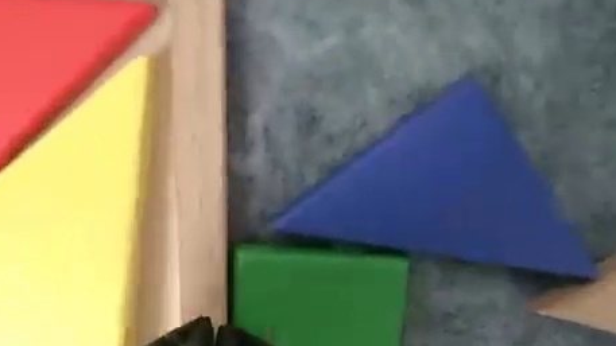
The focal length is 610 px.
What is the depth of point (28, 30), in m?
0.12
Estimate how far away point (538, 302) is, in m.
0.13
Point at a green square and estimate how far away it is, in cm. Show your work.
Location: (328, 307)
Edge pixels: (236, 325), (400, 337)
Apparent size = √((400 - 236)² + (337 - 325)²) = 164 px
Physical size ≈ 3.4 cm
Distance = focal length × physical size / apparent size = 610 × 3.4 / 164 = 12.6 cm
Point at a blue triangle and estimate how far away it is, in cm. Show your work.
Location: (448, 186)
Edge pixels: (434, 253), (461, 79)
Apparent size = √((461 - 434)² + (253 - 79)²) = 176 px
Physical size ≈ 3.3 cm
Distance = focal length × physical size / apparent size = 610 × 3.3 / 176 = 11.4 cm
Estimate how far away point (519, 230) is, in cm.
11.9
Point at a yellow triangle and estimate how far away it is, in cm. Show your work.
Location: (19, 284)
Edge pixels: (10, 165), (130, 301)
Apparent size = √((130 - 10)² + (301 - 165)²) = 181 px
Physical size ≈ 3.7 cm
Distance = focal length × physical size / apparent size = 610 × 3.7 / 181 = 12.5 cm
